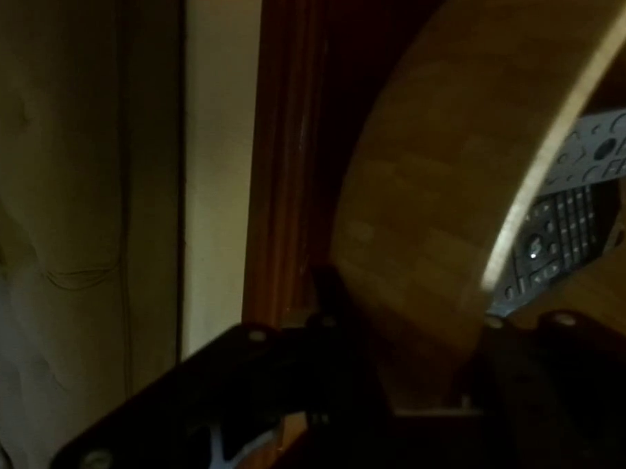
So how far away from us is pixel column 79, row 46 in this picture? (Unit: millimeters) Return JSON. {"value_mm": 475}
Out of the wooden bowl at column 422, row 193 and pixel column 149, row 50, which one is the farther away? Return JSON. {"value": "pixel column 149, row 50"}
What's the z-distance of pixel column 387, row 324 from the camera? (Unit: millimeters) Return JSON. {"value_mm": 131}
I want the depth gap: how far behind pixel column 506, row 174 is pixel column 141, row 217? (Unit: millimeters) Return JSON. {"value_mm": 471}
